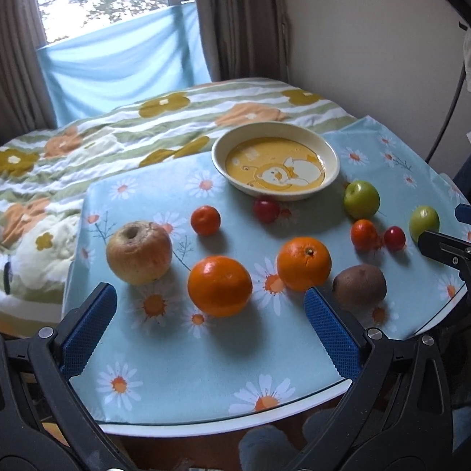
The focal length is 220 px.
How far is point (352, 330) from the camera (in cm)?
6.7
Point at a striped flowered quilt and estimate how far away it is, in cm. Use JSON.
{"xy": [20, 201], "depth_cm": 68.6}
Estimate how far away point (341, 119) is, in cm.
72.7
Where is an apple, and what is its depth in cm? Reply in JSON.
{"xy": [361, 196], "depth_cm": 23.6}
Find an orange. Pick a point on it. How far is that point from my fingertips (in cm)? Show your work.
Where the fingertips would meet: pixel (211, 279), depth ≈ 13.1 cm
Orange: pixel (220, 287), depth ≈ 18.5 cm
Forward = object depth − fingertip depth = 18.5 − 13.1 = 5.4 cm
Right of the fingertips ≈ 0.8 cm
Down from the fingertips ≈ 2.1 cm
Distance = √(forward² + right² + down²) = √(5.4² + 0.8² + 2.1²) = 5.8 cm
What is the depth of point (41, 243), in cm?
51.8
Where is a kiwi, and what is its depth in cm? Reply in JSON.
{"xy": [358, 287], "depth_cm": 17.6}
